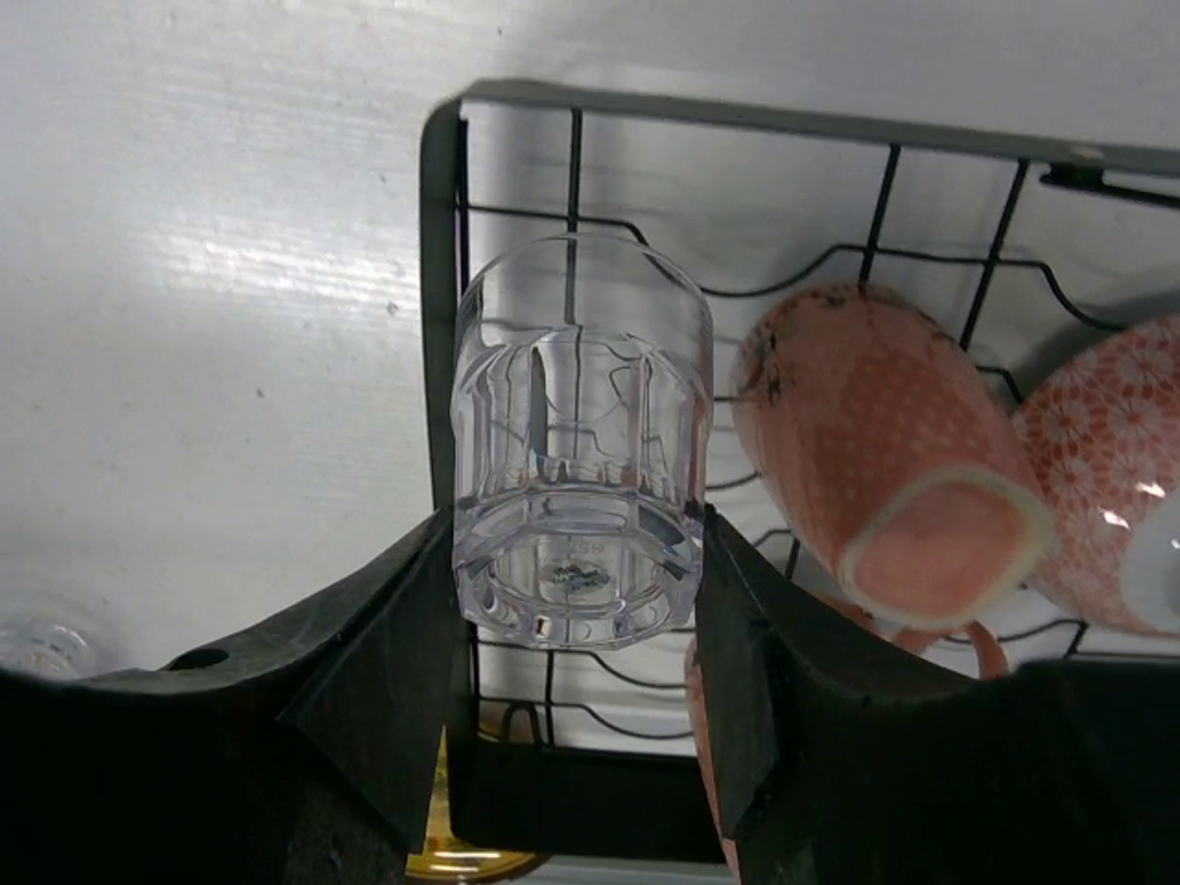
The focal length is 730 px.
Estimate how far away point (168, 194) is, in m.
0.232
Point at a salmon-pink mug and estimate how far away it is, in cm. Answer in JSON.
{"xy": [874, 432], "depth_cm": 16.2}
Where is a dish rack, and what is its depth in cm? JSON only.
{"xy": [928, 211], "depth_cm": 21.5}
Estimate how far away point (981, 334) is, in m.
0.234
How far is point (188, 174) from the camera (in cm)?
22.9
